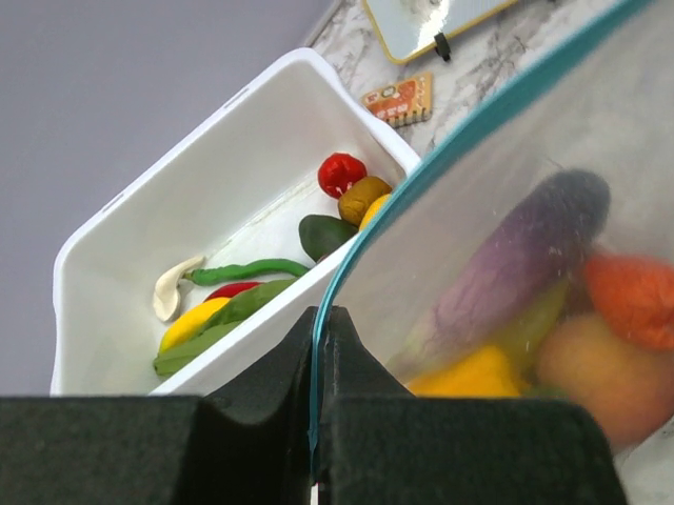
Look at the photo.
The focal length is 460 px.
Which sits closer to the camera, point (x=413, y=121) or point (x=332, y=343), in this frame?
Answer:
point (x=332, y=343)
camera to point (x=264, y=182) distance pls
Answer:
approx. 62.8 cm
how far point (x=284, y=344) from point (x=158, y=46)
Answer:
approx. 70.9 cm
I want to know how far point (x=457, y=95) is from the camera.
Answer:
approx. 58.2 cm
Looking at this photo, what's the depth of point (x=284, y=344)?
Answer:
approx. 10.6 cm
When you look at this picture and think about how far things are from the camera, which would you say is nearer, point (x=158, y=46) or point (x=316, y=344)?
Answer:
point (x=316, y=344)
